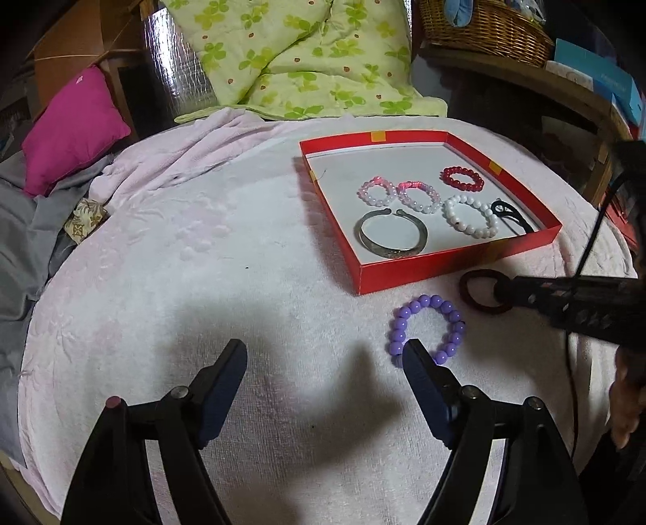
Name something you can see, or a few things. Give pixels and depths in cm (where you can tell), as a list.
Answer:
- white bead bracelet [470, 214]
- dark red hair tie [485, 291]
- silver bangle [390, 239]
- red bead bracelet [462, 178]
- wicker basket [485, 28]
- red tray [431, 265]: 17.3 cm

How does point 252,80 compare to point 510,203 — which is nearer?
point 510,203

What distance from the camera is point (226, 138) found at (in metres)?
0.420

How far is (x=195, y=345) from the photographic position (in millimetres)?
169

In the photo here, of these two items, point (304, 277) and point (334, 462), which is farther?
point (304, 277)

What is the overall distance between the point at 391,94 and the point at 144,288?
0.832 m

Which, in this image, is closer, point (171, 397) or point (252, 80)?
point (171, 397)

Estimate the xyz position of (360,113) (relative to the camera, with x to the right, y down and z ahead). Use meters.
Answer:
(0.100, -0.431, 0.544)

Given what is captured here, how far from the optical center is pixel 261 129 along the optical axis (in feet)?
1.532

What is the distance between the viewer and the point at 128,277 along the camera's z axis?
224 mm

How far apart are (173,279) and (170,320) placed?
5.0 centimetres

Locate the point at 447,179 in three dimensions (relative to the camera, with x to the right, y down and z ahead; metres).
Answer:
(0.158, -0.123, 0.268)

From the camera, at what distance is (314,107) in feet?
1.858

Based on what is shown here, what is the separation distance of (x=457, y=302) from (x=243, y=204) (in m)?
0.255

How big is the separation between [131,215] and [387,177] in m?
0.427

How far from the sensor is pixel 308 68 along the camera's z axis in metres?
0.584

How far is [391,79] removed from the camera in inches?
25.04

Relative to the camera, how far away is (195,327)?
17.9 centimetres
